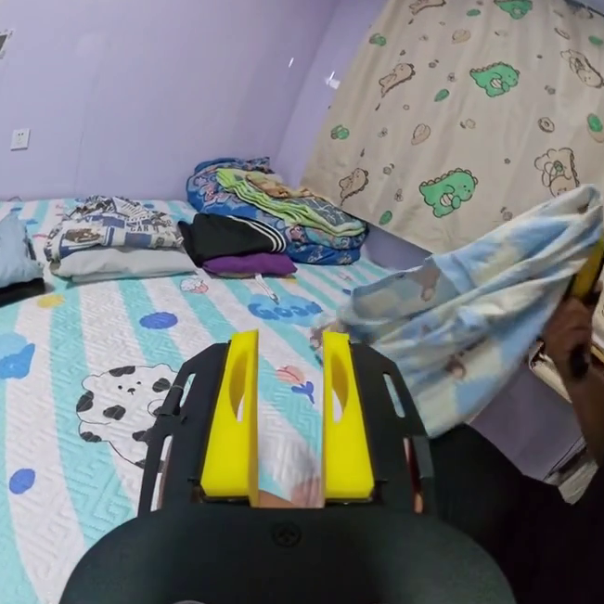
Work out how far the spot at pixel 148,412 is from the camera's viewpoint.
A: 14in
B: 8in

A

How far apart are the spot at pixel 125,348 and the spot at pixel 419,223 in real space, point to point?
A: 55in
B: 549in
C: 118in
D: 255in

A

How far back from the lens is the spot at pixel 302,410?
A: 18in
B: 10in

A

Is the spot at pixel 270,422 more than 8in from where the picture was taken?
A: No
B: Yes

B

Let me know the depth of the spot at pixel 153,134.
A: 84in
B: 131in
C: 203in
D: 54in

D

